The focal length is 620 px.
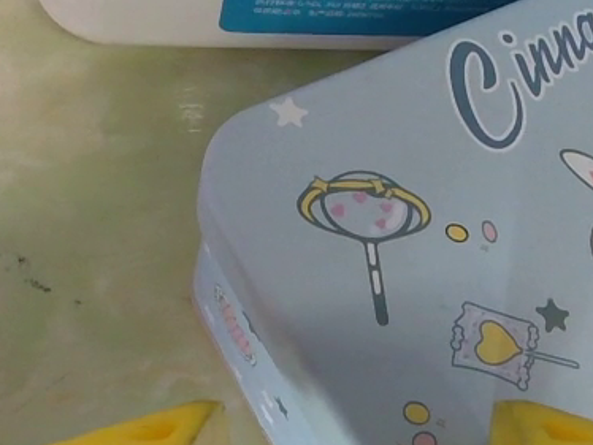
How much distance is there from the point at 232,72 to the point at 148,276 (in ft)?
0.228

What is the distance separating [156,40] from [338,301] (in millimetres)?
116

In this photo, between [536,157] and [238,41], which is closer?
[536,157]

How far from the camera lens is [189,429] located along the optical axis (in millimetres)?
82

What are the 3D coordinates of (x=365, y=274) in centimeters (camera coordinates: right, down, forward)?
(1.1, 0.8, 9.7)

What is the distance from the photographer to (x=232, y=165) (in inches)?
3.89

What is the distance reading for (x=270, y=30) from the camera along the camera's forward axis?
0.180m

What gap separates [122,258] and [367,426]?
98 mm

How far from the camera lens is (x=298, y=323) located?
92mm

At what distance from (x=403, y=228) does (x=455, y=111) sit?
2.7 centimetres

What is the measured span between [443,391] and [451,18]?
0.129 m

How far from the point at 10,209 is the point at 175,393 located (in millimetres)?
63

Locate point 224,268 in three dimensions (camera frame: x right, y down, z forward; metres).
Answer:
(-0.011, 0.007, 0.097)

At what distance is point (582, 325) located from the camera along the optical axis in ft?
0.337

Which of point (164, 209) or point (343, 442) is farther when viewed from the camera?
point (164, 209)

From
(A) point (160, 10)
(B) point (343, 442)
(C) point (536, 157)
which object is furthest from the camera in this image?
(A) point (160, 10)

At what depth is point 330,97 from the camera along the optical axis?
108 millimetres

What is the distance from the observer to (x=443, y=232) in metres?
0.103

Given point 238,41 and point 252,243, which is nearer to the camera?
point 252,243

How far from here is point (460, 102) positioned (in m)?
0.113

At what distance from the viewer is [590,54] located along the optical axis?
12.6 centimetres

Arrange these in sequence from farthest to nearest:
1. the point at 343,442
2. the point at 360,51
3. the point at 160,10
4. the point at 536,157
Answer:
the point at 360,51 → the point at 160,10 → the point at 536,157 → the point at 343,442

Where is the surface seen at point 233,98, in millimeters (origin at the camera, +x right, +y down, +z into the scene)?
(-19, -38, 191)
